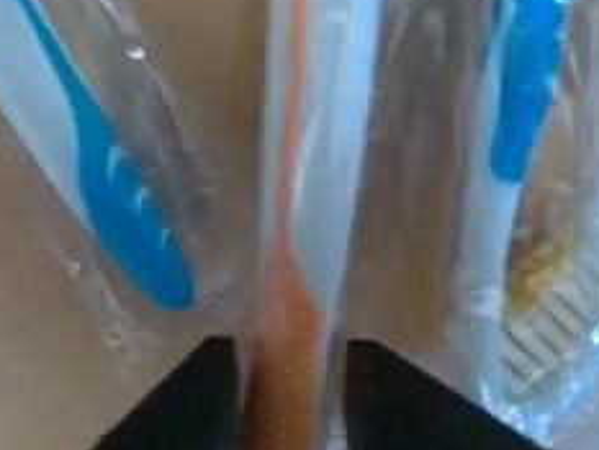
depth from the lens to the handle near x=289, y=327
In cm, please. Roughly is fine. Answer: It's 10 centimeters away.
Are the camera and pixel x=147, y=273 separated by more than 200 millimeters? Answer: Nope.
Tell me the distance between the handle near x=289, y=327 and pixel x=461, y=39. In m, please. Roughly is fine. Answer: It's about 0.04 meters.
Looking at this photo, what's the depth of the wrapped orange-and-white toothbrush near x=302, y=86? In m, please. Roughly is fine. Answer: It's roughly 0.09 meters from the lens.
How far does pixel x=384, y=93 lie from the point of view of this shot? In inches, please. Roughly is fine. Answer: Estimated at 4 inches.
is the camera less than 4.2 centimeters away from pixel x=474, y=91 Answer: Nope.
